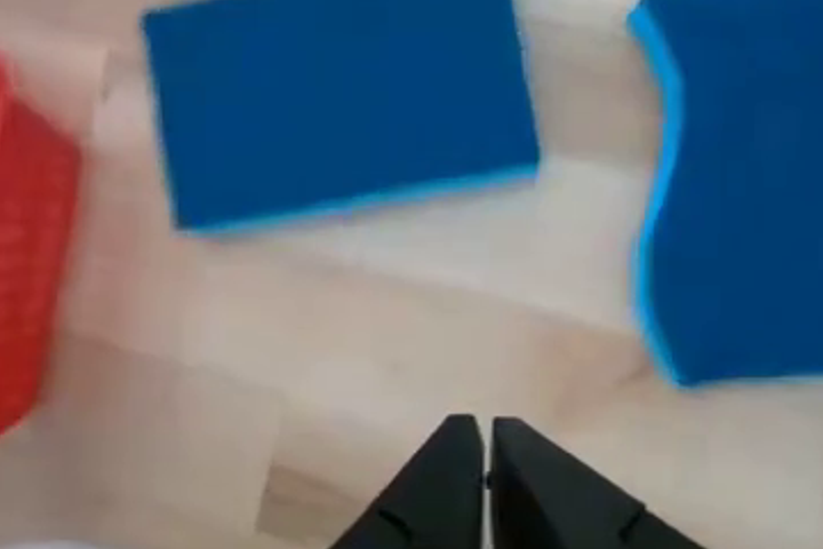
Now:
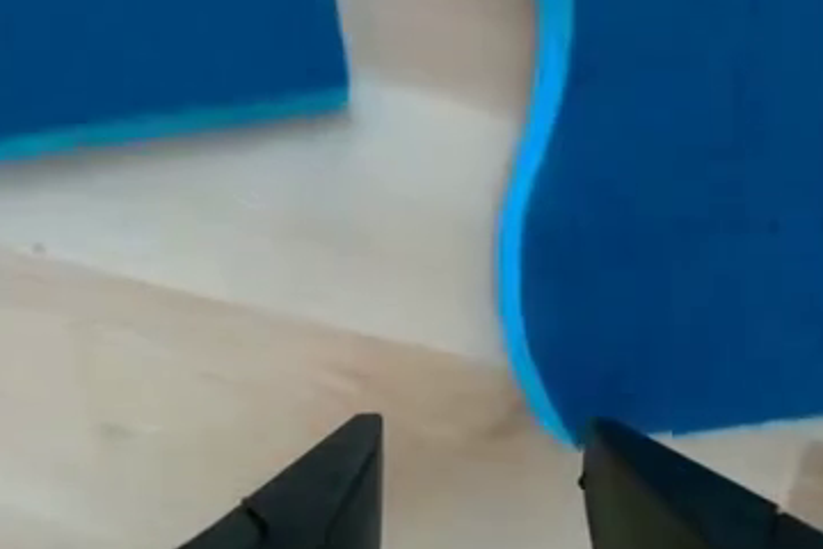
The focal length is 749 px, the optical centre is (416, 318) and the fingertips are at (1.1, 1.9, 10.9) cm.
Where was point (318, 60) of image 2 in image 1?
[525, 147]
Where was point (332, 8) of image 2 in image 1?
[533, 117]
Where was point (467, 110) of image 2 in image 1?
[613, 172]
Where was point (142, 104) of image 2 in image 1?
[426, 175]
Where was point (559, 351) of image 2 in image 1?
[673, 324]
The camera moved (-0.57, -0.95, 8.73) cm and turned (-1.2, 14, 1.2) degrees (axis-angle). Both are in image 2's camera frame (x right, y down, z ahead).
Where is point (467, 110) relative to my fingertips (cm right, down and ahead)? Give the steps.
Match in image 1: (613, 172)
Lens distortion: small
Corrected for the turn = (613, 172) rotated by (1.2, -14, -1.2) degrees = (423, 158)
Shift in y = 158 − 110 = 48 px
Pixels from centre = 158 − 318 = -160 px
Depth = (focal length × move down − pixels from centre × move ahead) / shift = (749 × (-0.95) − (-160) × 8.73) / 48 = (-711.55 − (-1396.8)) / 48 = 685.25 / 48 = 14.3 cm
Right of the camera = (x − centre x) × depth / focal length = (467 − 416) × 14.3 / 749 = 1.0 cm
Down from the camera = (y − centre y) × depth / focal length = (110 − 318) × 14.3 / 749 = -4.0 cm
From the fingertips = (right, down, depth) − fingertips = (1.0, -4.0, 14.3) − (1.1, 1.9, 10.9) = (-0.1, -5.9, 3.4) cm
If I closed now, would that point be between the fingertips? no
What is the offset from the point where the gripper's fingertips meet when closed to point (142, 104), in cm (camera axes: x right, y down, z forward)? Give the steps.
Match in image 1: (426, 175)
Lens distortion: small
Corrected for the turn = (426, 175) rotated by (1.2, -14, -1.2) degrees = (236, 156)
Shift in x = 236 − 142 = 94 px
Pixels from centre = 236 − 416 = -180 px
Depth = (focal length × move right − pixels from centre × move ahead) / shift = (749 × (-0.57) − (-180) × 8.73) / 94 = (-426.93 − (-1571.4)) / 94 = 1144.47 / 94 = 12.2 cm
Right of the camera = (x − centre x) × depth / focal length = (142 − 416) × 12.2 / 749 = -4.5 cm
Down from the camera = (y − centre y) × depth / focal length = (104 − 318) × 12.2 / 749 = -3.5 cm
From the fingertips = (right, down, depth) − fingertips = (-4.5, -3.5, 12.2) − (1.1, 1.9, 10.9) = (-5.6, -5.4, 1.3) cm
If I closed now, would that point be between the fingertips? no
